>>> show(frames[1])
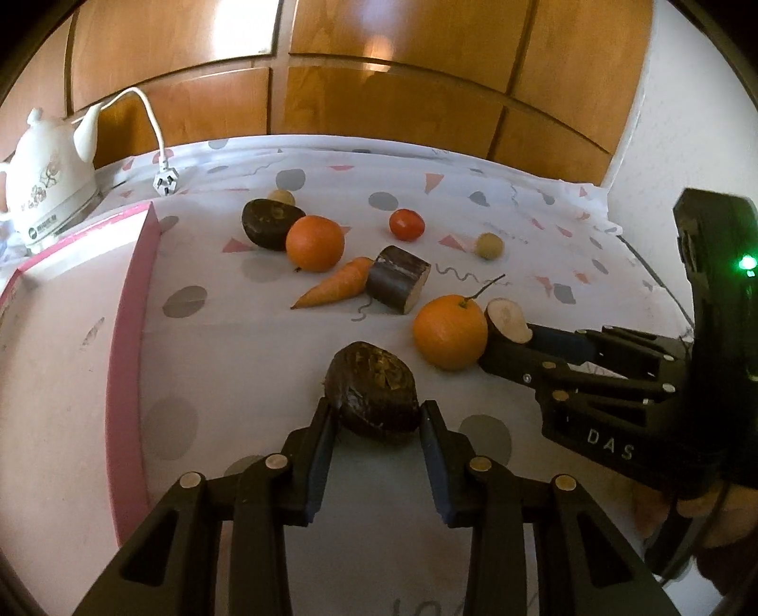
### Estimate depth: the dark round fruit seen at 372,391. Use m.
0.104

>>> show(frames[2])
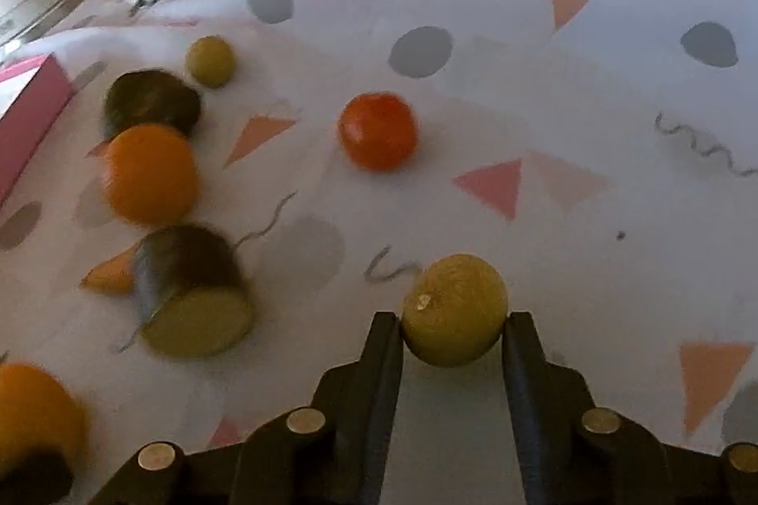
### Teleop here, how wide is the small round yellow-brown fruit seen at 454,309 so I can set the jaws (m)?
0.024

